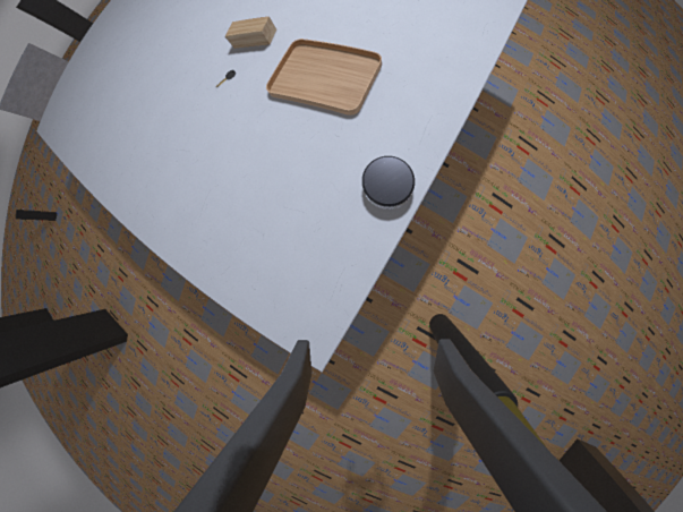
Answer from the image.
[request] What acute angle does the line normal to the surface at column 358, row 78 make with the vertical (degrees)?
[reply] 0 deg
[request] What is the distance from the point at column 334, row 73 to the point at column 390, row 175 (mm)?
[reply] 250 millimeters
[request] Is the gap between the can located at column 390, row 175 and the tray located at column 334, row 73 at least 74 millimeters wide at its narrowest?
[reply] Yes
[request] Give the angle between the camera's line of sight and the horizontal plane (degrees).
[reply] 81 deg
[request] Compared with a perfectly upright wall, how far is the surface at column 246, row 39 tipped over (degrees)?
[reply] 2 deg
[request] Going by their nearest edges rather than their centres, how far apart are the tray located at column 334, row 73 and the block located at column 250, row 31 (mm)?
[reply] 64 millimeters
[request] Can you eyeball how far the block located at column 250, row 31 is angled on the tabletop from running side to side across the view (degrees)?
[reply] 11 deg
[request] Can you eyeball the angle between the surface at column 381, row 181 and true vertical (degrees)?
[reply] 90 deg
